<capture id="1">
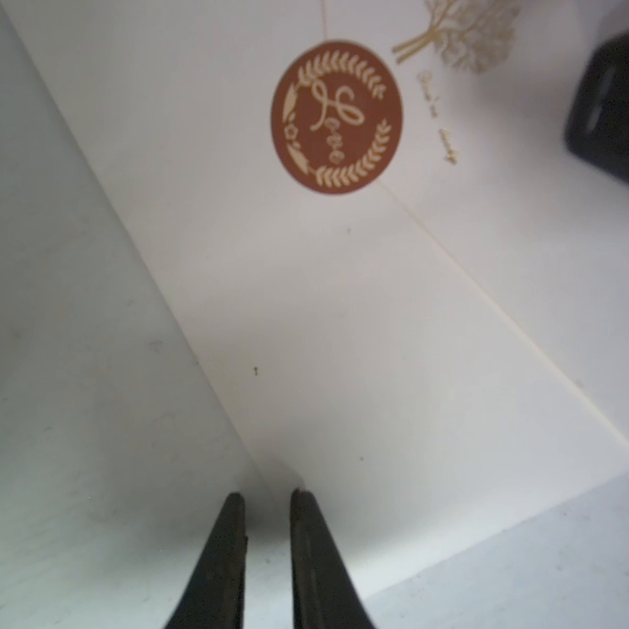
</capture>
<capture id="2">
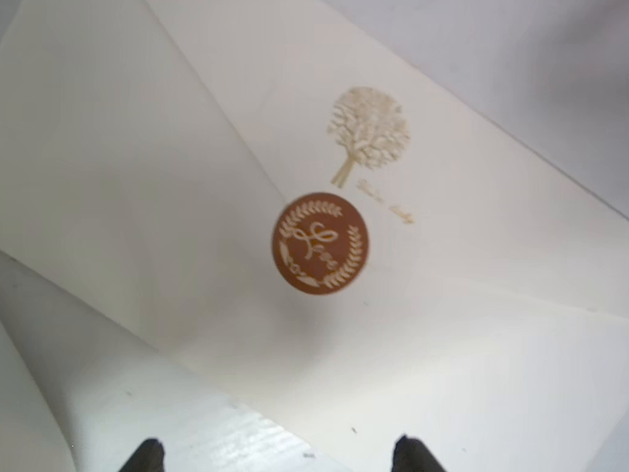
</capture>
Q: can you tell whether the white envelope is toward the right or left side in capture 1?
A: right
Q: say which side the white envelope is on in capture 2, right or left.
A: left
